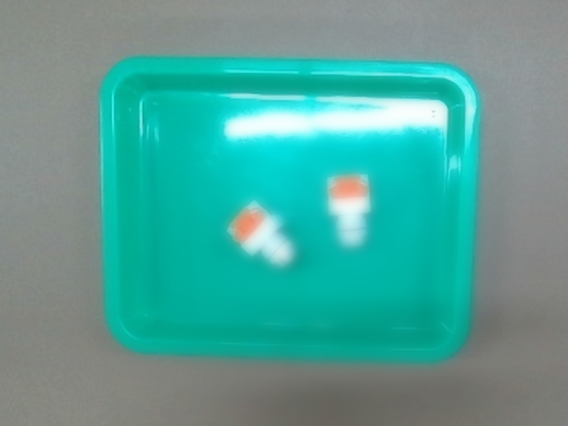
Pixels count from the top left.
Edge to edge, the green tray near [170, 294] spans 331 mm.
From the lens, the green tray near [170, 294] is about 560 mm away.
